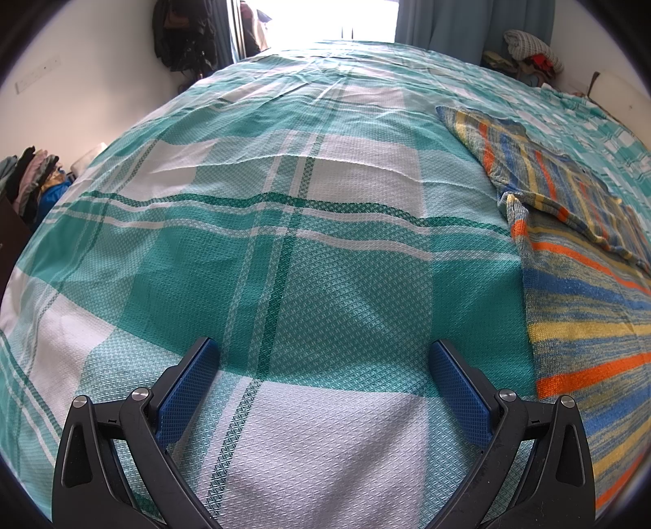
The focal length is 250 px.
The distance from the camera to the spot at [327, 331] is 9.6 cm.
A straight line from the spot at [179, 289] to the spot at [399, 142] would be 16.8 cm long.
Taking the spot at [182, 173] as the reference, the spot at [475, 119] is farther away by 4.4 cm.
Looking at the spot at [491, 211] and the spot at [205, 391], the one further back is the spot at [491, 211].
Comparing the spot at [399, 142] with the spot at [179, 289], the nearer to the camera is the spot at [179, 289].
